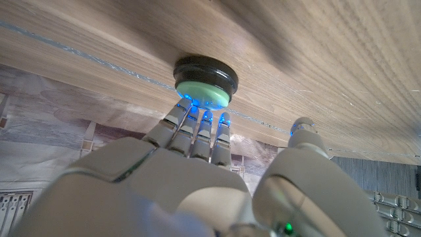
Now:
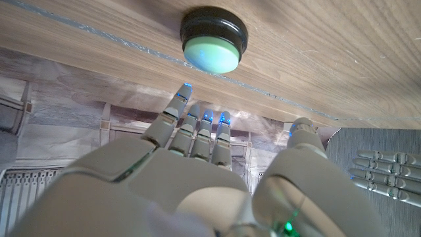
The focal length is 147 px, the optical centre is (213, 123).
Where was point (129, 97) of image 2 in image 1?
[117, 116]
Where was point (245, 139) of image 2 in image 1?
[237, 163]
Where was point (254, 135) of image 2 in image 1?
[248, 160]
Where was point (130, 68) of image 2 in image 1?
[120, 89]
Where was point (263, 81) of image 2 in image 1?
[257, 112]
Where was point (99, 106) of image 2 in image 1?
[83, 124]
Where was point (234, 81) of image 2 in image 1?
[227, 109]
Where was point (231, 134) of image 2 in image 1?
hidden
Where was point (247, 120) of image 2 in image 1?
[240, 143]
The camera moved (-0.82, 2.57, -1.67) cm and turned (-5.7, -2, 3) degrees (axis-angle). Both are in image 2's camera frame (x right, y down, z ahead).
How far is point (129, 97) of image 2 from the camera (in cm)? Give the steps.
In image 1: (117, 116)
Lens distortion: small
Corrected for the turn = (117, 116) rotated by (5.7, 2, -3) degrees = (123, 106)
Shift in y = 106 - 97 = 9 px, too small to triangulate
Depth by eye ~ 45.3 cm
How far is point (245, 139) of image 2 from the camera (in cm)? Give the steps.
In image 1: (237, 163)
Lens distortion: small
Corrected for the turn = (237, 163) rotated by (5.7, 2, -3) degrees = (243, 146)
Shift in y = 146 - 139 = 7 px, too small to triangulate
Depth by eye ~ 71.3 cm
